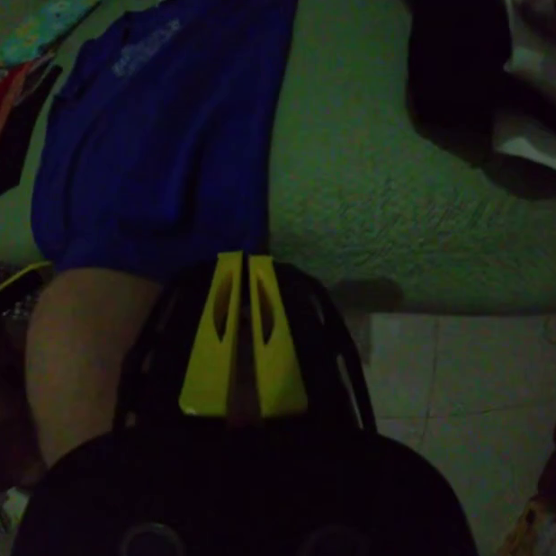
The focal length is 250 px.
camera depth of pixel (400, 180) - 0.153 m
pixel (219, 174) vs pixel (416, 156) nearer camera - pixel (416, 156)
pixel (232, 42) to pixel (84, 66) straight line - 0.370 m
